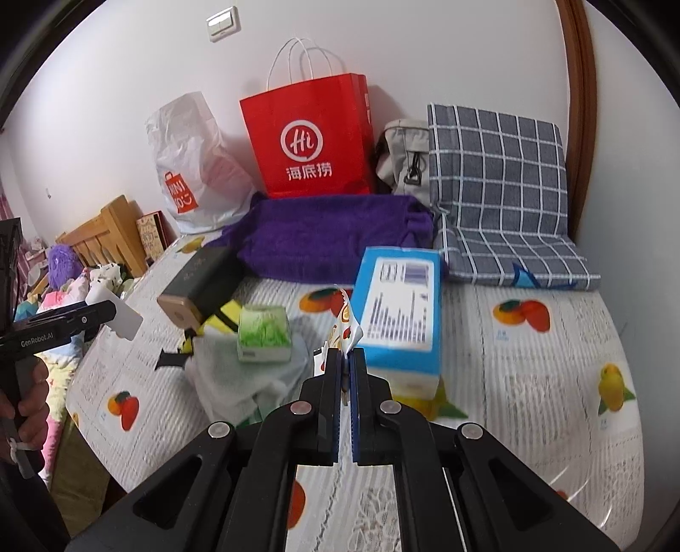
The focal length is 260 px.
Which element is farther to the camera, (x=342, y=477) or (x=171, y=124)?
(x=171, y=124)

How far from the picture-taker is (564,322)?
0.248 meters

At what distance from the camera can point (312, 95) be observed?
368 millimetres

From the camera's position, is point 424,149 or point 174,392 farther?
point 424,149

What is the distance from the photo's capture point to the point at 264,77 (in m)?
0.440

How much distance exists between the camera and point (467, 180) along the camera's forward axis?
35.6cm

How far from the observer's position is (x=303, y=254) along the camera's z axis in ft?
1.372

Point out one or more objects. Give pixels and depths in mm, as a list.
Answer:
- white cloth (238, 378): 222 mm

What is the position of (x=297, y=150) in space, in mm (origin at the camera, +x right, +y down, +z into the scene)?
(-93, -267, 448)

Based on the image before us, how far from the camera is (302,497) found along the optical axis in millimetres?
170

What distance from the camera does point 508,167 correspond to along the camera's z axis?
0.336 m

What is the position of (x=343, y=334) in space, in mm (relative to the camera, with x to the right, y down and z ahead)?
(-1, 24, 138)

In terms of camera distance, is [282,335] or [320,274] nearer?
[282,335]

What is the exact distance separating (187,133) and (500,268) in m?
0.589

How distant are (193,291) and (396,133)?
0.419 meters

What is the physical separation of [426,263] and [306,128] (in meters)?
0.341

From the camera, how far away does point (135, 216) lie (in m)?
0.786

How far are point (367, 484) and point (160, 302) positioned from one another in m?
0.345
